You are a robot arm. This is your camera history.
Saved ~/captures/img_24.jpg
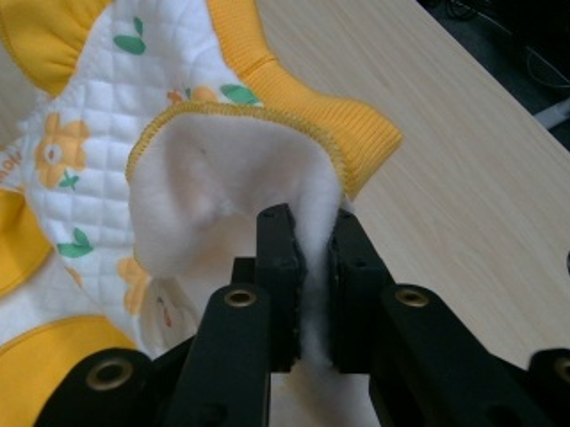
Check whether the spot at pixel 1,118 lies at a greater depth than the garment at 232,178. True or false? true
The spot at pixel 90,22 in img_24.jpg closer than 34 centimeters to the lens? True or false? true
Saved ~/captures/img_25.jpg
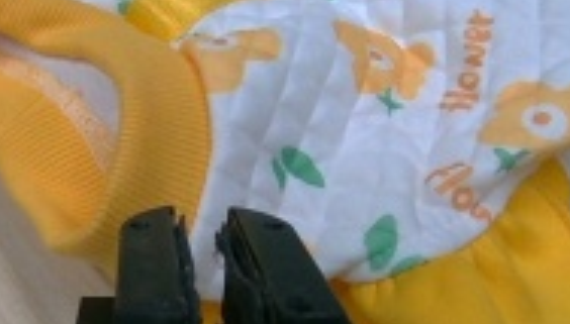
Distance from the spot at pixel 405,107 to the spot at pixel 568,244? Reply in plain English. The distance is about 4.8 centimeters.
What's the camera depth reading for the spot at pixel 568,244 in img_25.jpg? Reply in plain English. That's 16.3 centimeters.
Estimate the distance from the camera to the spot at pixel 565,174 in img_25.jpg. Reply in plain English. I'd estimate 17.6 centimeters.
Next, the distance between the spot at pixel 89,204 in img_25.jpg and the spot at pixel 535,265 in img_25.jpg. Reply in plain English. My estimate is 10.0 centimeters.
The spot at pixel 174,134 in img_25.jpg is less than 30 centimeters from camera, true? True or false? true
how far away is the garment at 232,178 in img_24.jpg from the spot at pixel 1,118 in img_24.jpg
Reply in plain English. ~21.1 centimeters
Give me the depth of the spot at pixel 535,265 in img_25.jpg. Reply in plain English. The depth is 15.7 centimeters.
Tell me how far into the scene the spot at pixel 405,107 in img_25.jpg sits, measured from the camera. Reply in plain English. 17.3 centimeters, roughly.
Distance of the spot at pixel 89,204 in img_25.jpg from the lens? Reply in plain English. I'd say 14.6 centimeters.
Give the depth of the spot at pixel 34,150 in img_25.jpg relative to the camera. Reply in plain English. It's about 15.2 centimeters away.
